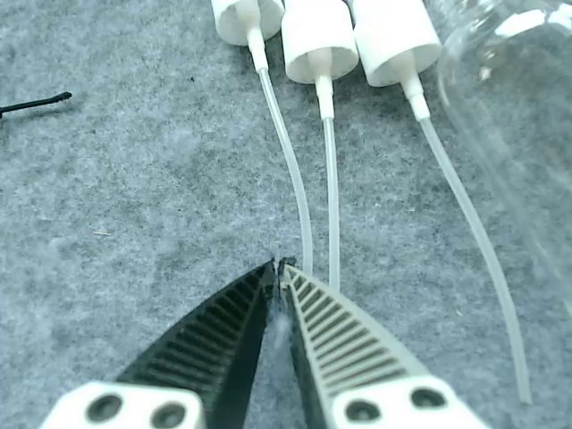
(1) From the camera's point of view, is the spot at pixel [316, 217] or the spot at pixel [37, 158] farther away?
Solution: The spot at pixel [37, 158].
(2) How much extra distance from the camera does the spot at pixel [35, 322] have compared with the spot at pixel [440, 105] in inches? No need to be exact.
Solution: 1 inch.
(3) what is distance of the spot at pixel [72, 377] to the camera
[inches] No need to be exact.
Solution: 6 inches.
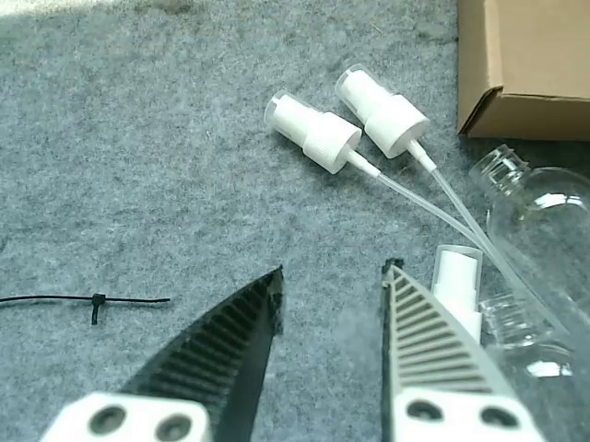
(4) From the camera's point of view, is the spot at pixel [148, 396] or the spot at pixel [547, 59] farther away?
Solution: The spot at pixel [547, 59].
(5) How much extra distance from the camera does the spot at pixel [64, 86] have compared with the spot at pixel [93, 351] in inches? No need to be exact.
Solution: 1 inch.
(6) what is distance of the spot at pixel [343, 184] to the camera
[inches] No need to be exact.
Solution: 8 inches.
